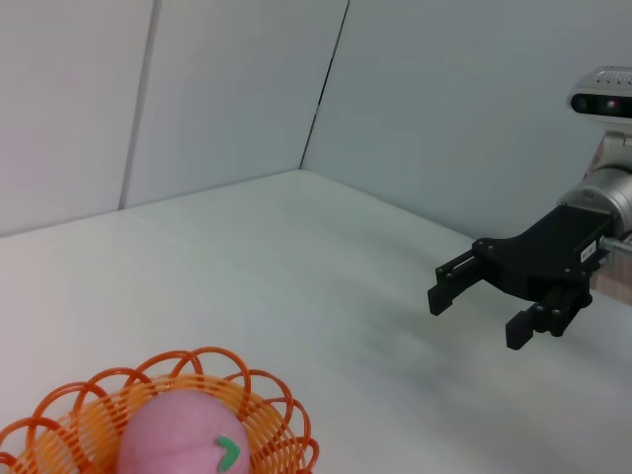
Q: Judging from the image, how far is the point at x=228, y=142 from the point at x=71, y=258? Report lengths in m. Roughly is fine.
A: 0.28 metres.
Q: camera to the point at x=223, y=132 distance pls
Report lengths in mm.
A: 690 millimetres.
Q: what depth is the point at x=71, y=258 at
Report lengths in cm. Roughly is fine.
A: 48 centimetres.
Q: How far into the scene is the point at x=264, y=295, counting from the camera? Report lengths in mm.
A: 516 millimetres.
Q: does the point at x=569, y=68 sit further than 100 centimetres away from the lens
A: No.
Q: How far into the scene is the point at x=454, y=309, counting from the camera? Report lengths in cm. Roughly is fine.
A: 60 centimetres.
